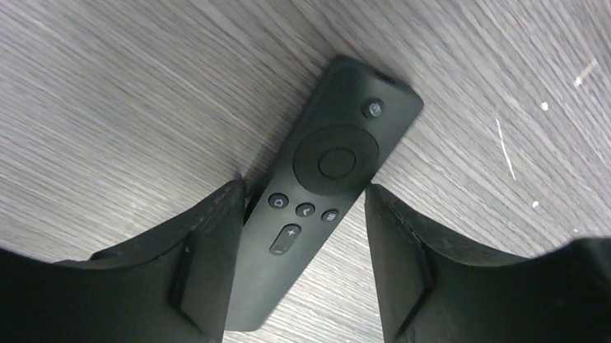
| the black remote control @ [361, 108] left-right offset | Right by 0.02 metres. |
